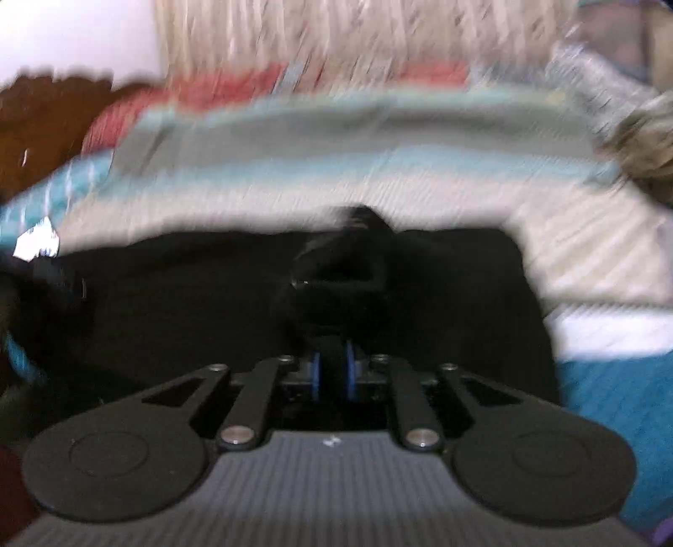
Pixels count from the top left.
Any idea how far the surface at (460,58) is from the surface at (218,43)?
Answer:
From the surface at (460,58) to the surface at (218,43) it is 119 centimetres.
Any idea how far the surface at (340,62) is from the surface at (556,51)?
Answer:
From the surface at (340,62) to the surface at (556,51) it is 103 centimetres.
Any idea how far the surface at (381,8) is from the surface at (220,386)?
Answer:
From the surface at (381,8) to the surface at (220,386) it is 150 centimetres.
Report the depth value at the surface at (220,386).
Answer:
The surface at (220,386) is at a depth of 8 centimetres.
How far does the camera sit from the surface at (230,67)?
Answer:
The z-distance from the camera to the surface at (230,67) is 132 centimetres.
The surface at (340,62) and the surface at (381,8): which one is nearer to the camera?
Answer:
Between the surface at (340,62) and the surface at (381,8), the one that comes first in depth is the surface at (381,8).
